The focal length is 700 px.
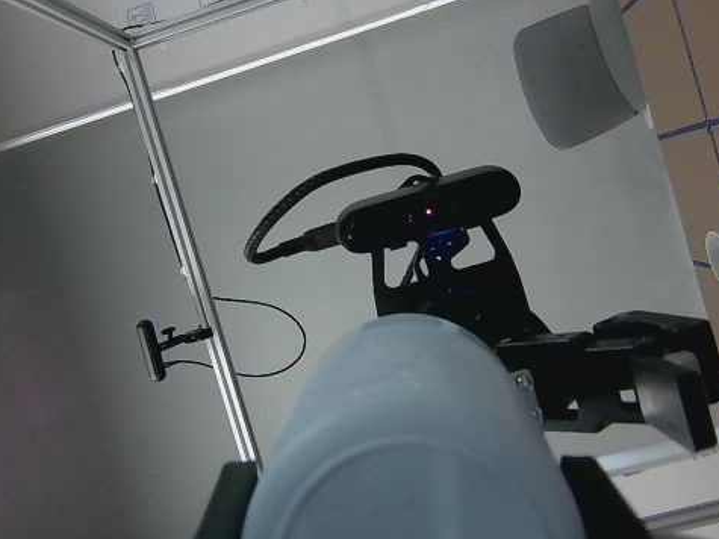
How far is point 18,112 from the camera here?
256.3 cm

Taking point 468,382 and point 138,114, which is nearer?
point 468,382

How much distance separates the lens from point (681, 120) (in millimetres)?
1150

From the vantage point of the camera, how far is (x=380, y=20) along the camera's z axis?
2.385 metres

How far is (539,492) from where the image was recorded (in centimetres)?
12.5

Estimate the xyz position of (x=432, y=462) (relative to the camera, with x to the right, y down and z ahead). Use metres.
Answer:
(0.013, 0.034, 0.126)

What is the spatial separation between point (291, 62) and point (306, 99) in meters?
0.137

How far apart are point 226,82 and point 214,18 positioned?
1.133 m

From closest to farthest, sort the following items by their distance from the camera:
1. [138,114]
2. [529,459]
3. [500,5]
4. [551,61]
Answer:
[529,459] → [138,114] → [551,61] → [500,5]

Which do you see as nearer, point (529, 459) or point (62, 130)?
point (529, 459)

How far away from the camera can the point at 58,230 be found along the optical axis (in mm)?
2589

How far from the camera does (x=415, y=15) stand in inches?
93.22

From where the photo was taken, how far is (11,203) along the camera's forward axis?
2602 millimetres

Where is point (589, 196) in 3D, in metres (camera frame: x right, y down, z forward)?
(0.770, -0.246, 2.351)

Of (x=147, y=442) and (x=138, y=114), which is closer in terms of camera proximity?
(x=138, y=114)

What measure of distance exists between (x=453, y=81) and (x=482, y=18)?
225mm

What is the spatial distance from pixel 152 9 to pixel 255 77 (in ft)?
1.505

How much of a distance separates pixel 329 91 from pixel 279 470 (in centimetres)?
240.0

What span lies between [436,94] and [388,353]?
7.641 feet

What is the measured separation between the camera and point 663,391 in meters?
0.212

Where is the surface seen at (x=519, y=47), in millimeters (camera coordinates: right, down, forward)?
(485, -671, 2103)

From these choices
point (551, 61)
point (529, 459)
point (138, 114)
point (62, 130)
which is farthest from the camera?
point (62, 130)

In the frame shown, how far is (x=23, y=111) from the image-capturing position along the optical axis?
256.1cm
